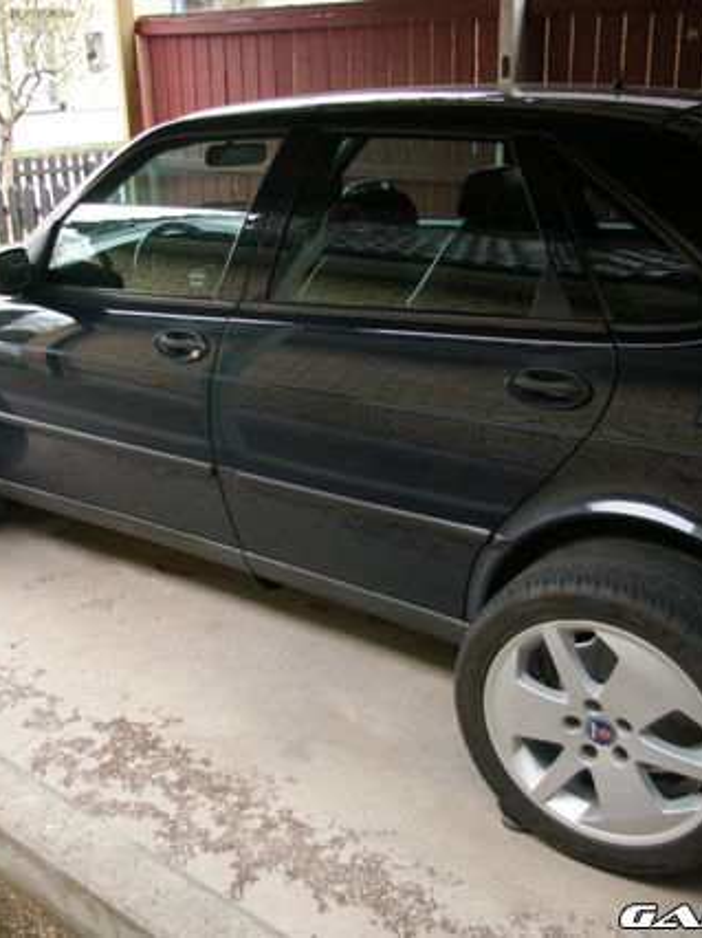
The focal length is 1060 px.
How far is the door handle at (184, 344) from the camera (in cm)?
269.8
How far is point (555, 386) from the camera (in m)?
2.083
